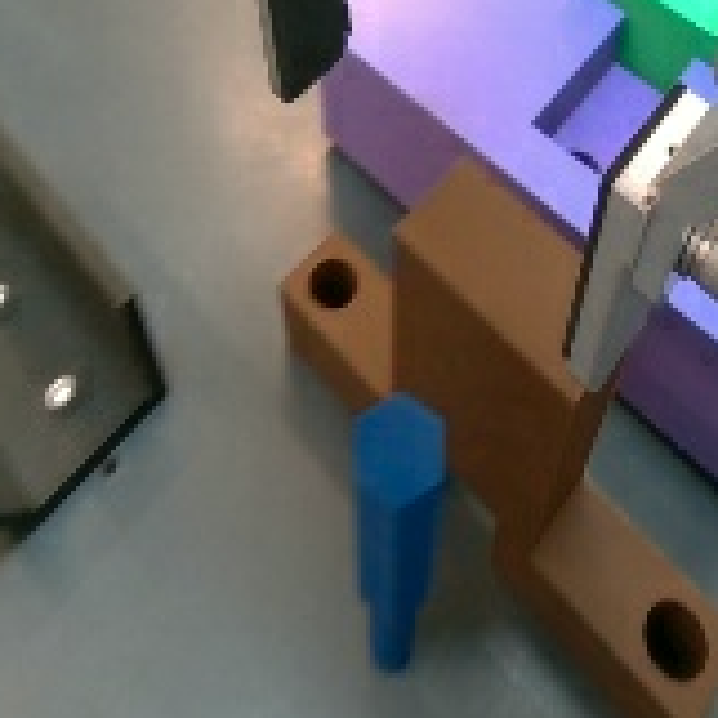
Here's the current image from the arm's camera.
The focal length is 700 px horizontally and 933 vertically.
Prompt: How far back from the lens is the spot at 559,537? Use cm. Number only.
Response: 22.1

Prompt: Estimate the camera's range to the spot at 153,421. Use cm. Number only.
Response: 28.0

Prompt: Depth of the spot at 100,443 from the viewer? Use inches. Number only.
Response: 10.5

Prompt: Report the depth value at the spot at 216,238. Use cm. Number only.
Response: 31.9

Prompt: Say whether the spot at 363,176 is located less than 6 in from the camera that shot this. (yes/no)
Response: No

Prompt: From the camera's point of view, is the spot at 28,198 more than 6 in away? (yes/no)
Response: Yes

